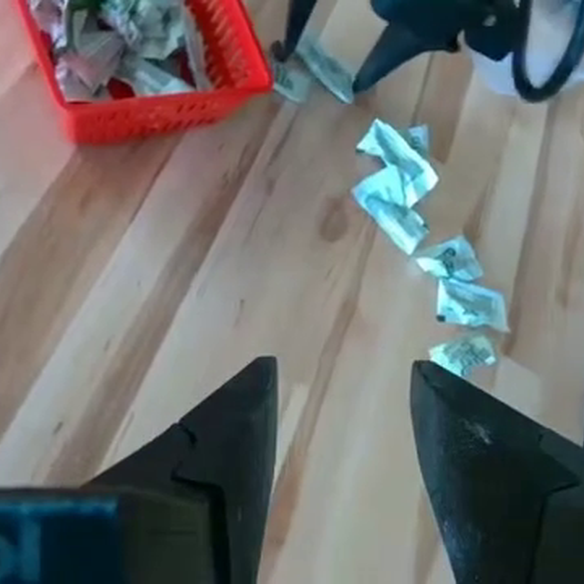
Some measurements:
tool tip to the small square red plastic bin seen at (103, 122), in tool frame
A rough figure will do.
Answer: 11 centimeters to the left; 5 centimeters up; 17 centimeters forward
